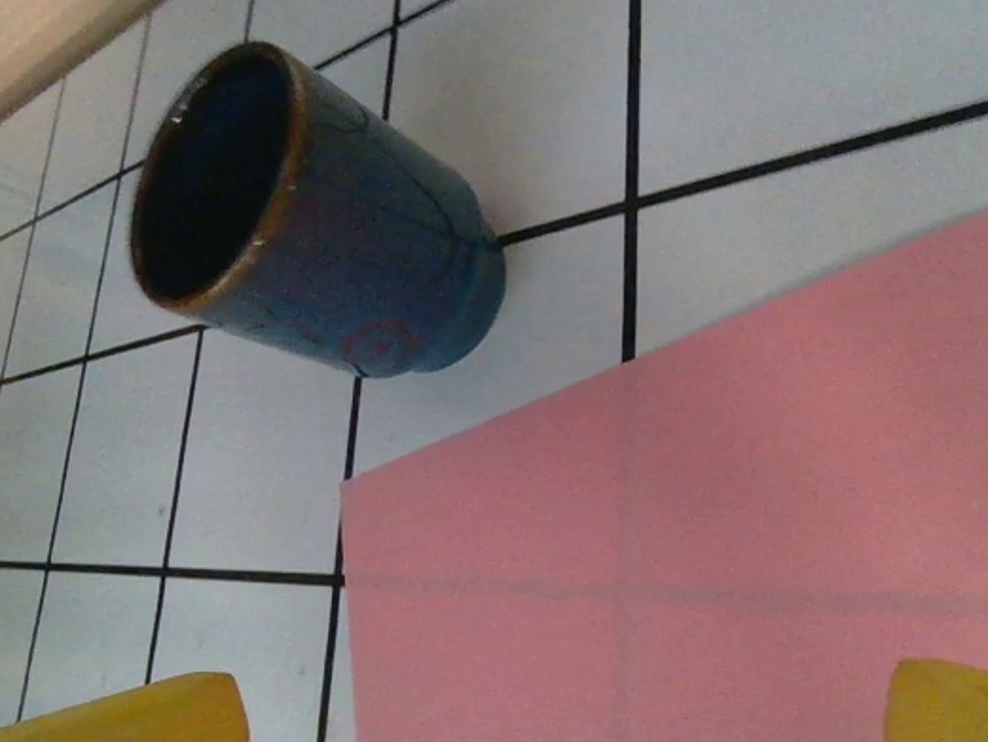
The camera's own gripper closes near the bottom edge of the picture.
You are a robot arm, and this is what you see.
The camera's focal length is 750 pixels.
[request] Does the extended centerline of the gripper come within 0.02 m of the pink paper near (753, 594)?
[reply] no
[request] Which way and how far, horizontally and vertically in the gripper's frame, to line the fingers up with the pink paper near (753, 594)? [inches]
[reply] 1.7 in right, 1.2 in down
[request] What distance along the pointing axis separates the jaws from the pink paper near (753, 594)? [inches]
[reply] 2.3 in
